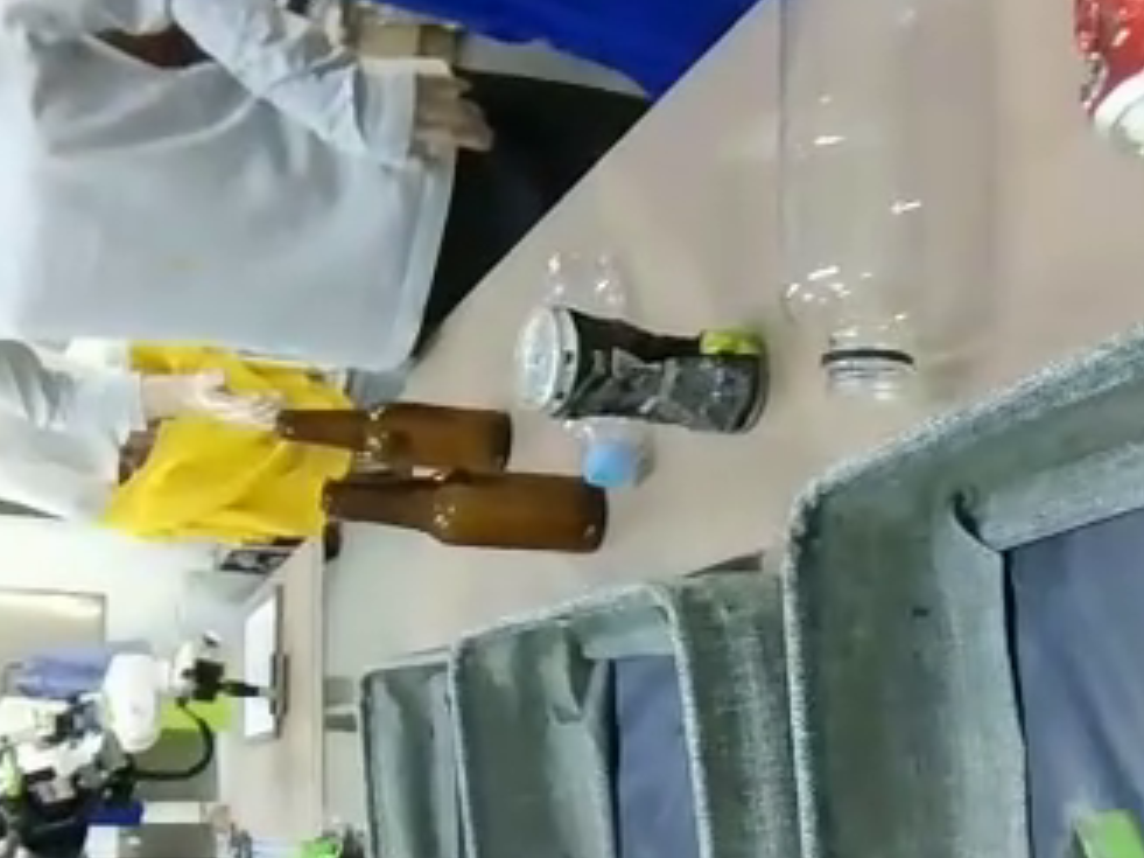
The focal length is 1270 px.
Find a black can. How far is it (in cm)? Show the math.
Location: (582, 362)
Edges: (520, 356), (766, 391)
Size in the image = √((766 − 520)² + (391 − 356)²) = 248 px
Physical size ≈ 13.4 cm
Distance from the camera = focal length × physical size ÷ size in the image = 1270 × 13.4 ÷ 248 = 68.6 cm
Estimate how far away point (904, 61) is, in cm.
58.8
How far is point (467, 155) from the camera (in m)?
1.17
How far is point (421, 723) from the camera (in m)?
1.11
